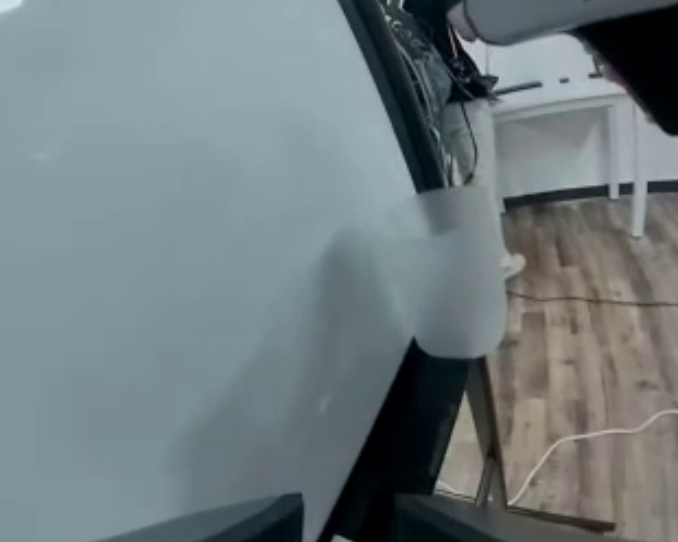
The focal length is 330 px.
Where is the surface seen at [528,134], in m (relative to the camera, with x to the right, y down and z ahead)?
(1.180, -0.909, 1.916)

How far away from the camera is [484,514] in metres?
0.069

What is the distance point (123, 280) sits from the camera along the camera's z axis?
0.095m

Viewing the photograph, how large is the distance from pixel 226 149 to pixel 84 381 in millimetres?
102

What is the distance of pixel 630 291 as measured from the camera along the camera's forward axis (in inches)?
44.66

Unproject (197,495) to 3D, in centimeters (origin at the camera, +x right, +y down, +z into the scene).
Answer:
(-5.4, 8.1, 9.9)

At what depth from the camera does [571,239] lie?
1619mm

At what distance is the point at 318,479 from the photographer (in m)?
0.151

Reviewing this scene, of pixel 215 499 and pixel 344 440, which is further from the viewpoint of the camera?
pixel 344 440

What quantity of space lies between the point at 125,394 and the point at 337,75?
0.707ft

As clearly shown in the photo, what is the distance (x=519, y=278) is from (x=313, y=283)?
1.658 m

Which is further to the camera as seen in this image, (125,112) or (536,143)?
(536,143)

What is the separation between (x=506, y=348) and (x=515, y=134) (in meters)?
1.479

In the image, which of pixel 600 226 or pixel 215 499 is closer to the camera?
pixel 215 499

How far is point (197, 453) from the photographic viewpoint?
0.104m

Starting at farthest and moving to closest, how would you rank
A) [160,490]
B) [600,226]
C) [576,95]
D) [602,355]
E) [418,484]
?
1. [600,226]
2. [576,95]
3. [602,355]
4. [418,484]
5. [160,490]

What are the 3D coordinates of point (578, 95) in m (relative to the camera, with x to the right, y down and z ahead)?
(1.076, -0.858, 1.278)

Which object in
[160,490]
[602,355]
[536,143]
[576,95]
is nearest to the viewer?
[160,490]

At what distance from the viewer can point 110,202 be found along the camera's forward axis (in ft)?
0.312

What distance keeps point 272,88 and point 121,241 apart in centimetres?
10.9

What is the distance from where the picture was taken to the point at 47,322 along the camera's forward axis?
0.075 meters

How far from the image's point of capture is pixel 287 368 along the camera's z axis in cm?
14.6

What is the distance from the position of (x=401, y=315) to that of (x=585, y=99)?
1690 millimetres
